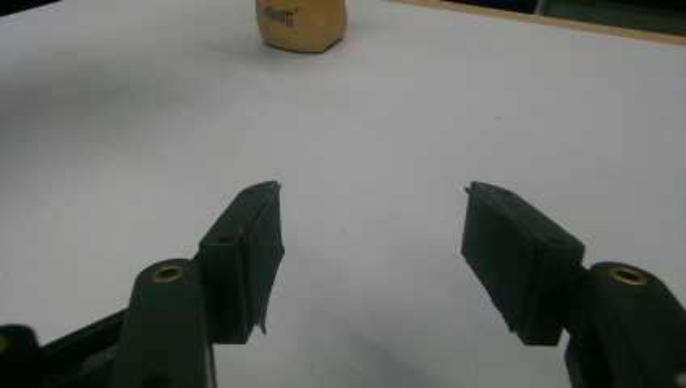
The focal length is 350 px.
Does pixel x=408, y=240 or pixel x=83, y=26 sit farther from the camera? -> pixel x=83, y=26
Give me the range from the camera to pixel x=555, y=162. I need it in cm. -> 20.0cm
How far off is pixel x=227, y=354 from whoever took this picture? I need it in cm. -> 13.2cm
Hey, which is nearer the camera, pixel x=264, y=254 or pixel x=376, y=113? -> pixel x=264, y=254
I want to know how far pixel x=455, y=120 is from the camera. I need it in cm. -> 23.5cm
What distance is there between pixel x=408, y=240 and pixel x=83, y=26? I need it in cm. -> 45.2cm
